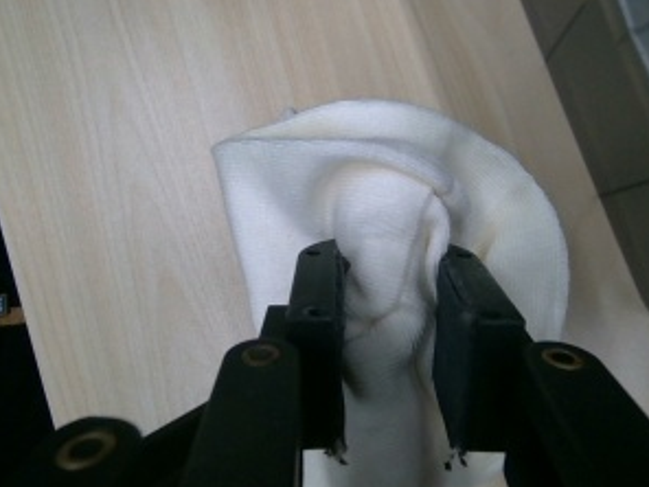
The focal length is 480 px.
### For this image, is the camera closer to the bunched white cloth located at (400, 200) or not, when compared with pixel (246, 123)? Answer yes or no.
Yes

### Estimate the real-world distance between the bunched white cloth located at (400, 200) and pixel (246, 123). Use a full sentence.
The bunched white cloth located at (400, 200) and pixel (246, 123) are 13.5 cm apart.

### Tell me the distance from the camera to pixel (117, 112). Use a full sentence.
By my estimate, pixel (117, 112) is 21.7 cm from the camera.

